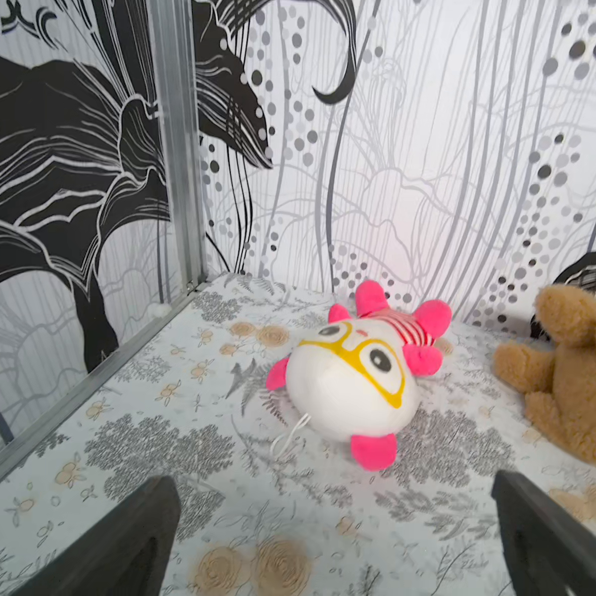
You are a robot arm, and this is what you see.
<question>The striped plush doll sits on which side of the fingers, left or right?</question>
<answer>Right.</answer>
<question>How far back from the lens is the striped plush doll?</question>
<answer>284 mm.</answer>
